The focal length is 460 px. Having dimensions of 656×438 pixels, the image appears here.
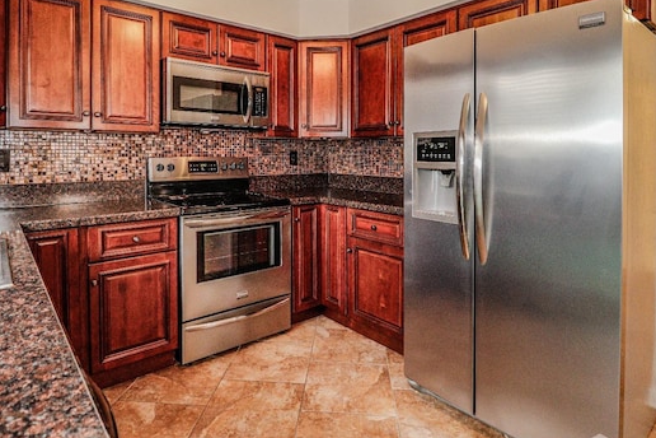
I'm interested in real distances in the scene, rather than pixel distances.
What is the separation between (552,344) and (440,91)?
44.5 inches

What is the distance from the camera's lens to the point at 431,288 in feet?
7.18

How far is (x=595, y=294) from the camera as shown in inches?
64.5

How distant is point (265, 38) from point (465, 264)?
214 centimetres

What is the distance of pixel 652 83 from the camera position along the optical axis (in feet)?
6.04

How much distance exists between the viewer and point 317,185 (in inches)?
154

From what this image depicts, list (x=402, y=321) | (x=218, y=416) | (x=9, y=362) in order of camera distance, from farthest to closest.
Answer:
(x=402, y=321) → (x=218, y=416) → (x=9, y=362)

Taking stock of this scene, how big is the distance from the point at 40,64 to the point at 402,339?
248 centimetres

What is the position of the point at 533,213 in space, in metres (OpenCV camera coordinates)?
(0.78, -0.02, 1.78)

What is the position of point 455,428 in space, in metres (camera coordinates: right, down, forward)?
(0.56, 0.91, 2.08)

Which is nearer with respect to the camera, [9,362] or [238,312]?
[9,362]

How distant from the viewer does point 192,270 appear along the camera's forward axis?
8.47ft

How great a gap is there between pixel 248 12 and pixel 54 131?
1449mm

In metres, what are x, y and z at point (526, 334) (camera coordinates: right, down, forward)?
(0.77, 0.45, 1.84)

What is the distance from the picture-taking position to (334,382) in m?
2.48

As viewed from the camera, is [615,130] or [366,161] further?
[366,161]

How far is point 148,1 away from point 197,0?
1.06 feet

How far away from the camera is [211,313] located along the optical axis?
8.87 ft

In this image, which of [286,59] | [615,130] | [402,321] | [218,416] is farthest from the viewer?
[286,59]

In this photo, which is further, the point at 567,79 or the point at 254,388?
the point at 254,388

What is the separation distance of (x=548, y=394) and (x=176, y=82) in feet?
8.07

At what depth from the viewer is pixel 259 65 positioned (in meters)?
3.18

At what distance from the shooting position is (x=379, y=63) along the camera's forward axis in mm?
3146
